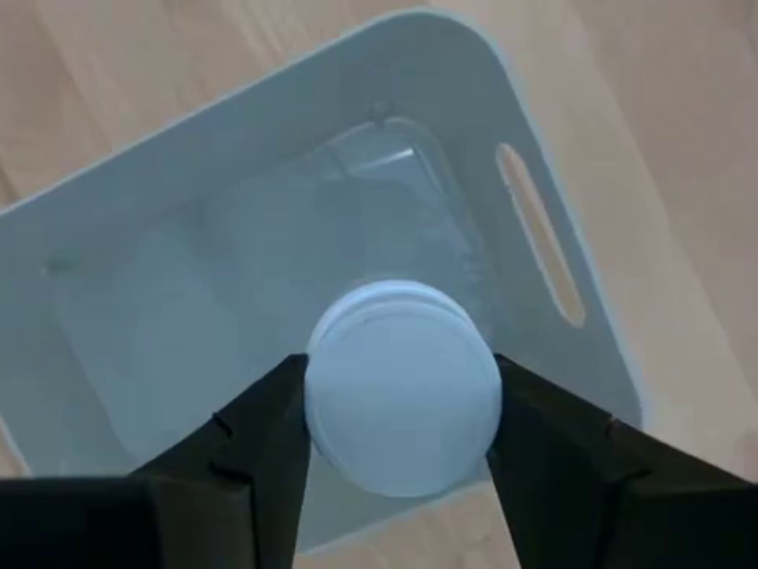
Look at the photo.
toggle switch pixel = Toggle switch not found
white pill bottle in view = Yes
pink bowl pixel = Pink bowl not found
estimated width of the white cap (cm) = 3.4
